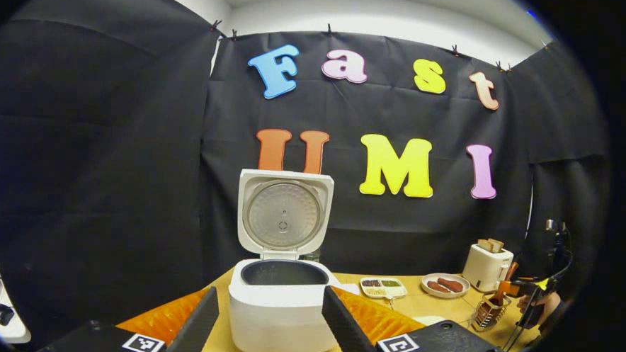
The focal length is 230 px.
- How far away does point (99, 239) sit from the point where this was shot in centimeters?
- 43 cm.
- How far away does point (206, 211) sit from the point where this was shot in centimeters?
- 88 cm.
- How far away does point (263, 75) sit from the point where this was shot in centimeters?
- 99 cm.
- How far away does point (387, 118) sit from the point where this was shot in centimeters?
- 95 cm.
- How far away does point (127, 53) sit from the point where this was shot in centimeters?
- 47 cm.
- How far away does point (164, 37) sit from the point where this was shot in centimeters?
- 61 cm.
- Checking: how far is point (264, 100) from my camera right now in centimeters?
- 97 cm.
